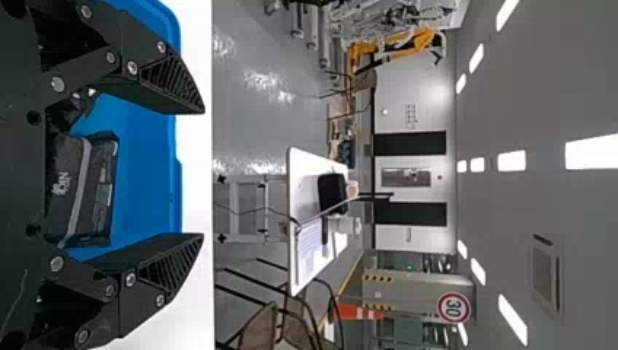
Operator: Check whether the distance from the camera to the surface at (408, 324) is below 5.9m.
[A] Yes
[B] No
Robot: B
Operator: Of the surface at (446, 115) and the surface at (150, 191), which one is farther from the camera?
[A] the surface at (446, 115)
[B] the surface at (150, 191)
Robot: A
Operator: What's the camera's distance to the surface at (421, 32)?
[A] 10.6m
[B] 3.0m
[C] 1.6m
[D] 5.6m
Robot: D
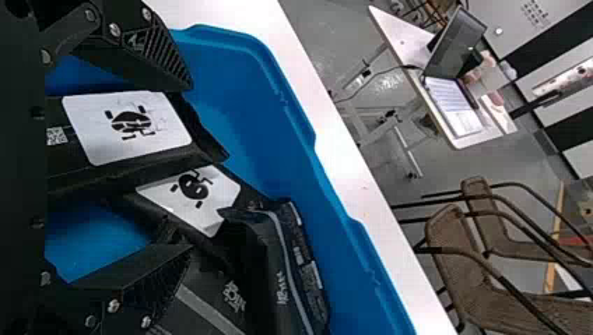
Operator: Check whether the distance from the camera to the surface at (51, 218) is below 0.44m.
[A] Yes
[B] No
Robot: A
Operator: Of the surface at (452, 63) and the surface at (202, 49), which one is farther from the camera?
[A] the surface at (452, 63)
[B] the surface at (202, 49)
Robot: A
Operator: What's the camera's distance to the surface at (446, 272)?
[A] 1.1m
[B] 0.3m
[C] 0.6m
Robot: A
